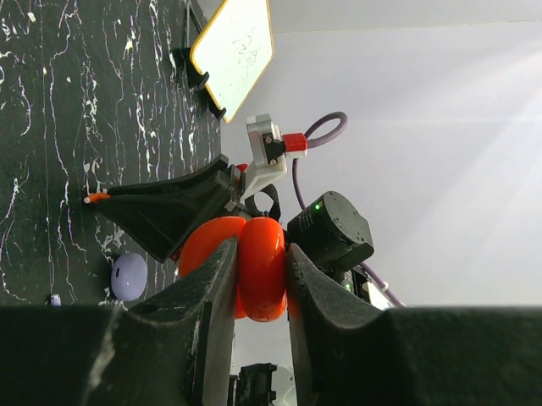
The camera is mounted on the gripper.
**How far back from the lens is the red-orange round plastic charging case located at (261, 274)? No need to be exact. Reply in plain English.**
The red-orange round plastic charging case located at (261, 274) appears at a camera distance of 132 millimetres.

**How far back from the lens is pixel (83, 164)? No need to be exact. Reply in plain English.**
Pixel (83, 164) appears at a camera distance of 290 millimetres.

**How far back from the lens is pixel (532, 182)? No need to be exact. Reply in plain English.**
Pixel (532, 182) appears at a camera distance of 788 millimetres.

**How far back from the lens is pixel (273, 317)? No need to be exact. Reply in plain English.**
Pixel (273, 317) appears at a camera distance of 143 millimetres.

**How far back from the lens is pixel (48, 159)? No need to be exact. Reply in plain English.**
Pixel (48, 159) appears at a camera distance of 248 millimetres.

